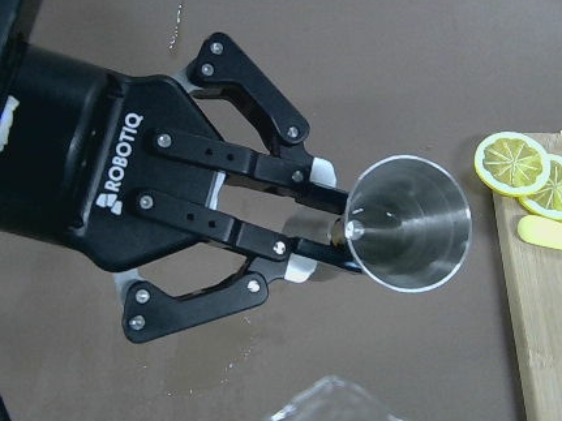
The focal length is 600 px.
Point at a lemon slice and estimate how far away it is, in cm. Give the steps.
Location: (510, 162)
Opposite edges: (475, 164), (548, 164)
Span in pixels = 548 - 475 = 73 px
Actual span ≈ 5.7 cm
Depth = focal length · actual span / span in pixels = 600 · 5.7 / 73 = 46.8 cm
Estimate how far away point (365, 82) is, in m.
0.539
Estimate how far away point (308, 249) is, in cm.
25.7
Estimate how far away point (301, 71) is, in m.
0.543
